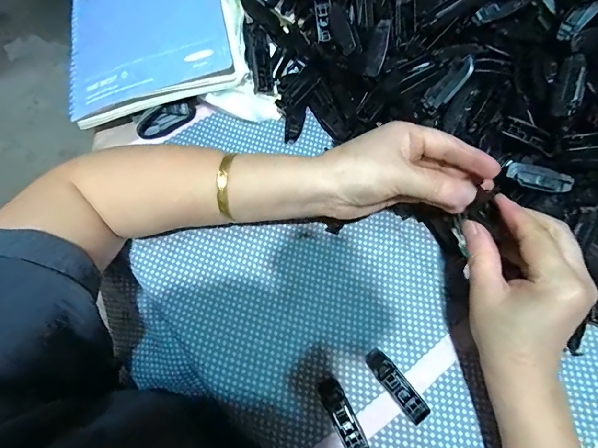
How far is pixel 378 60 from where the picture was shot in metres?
0.33

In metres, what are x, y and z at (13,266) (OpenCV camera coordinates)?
(-0.170, 0.025, 0.218)

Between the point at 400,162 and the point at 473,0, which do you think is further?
the point at 473,0

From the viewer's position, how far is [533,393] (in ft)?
0.76

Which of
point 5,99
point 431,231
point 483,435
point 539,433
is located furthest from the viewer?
point 5,99

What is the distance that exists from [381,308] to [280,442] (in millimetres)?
130

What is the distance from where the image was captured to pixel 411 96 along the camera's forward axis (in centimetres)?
31.4

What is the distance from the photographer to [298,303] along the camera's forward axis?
1.037 ft

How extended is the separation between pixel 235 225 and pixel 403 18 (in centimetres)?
23.5

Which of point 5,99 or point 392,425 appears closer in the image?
point 392,425

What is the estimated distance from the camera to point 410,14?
0.32 meters

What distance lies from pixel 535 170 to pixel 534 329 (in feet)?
0.44

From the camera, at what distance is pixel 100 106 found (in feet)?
1.17

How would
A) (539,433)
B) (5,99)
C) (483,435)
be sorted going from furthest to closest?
(5,99) → (483,435) → (539,433)

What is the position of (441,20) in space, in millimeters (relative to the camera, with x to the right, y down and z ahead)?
(119, -170, 307)

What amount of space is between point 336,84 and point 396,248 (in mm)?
163

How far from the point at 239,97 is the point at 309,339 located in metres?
0.24

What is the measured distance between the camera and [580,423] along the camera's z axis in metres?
0.28

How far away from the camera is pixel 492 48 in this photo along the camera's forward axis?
12.27 inches

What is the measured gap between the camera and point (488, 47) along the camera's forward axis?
1.020 feet

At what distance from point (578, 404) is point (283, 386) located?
227 millimetres

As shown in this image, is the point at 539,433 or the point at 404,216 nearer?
the point at 539,433

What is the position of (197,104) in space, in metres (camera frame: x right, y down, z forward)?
(-0.105, -0.123, 0.377)
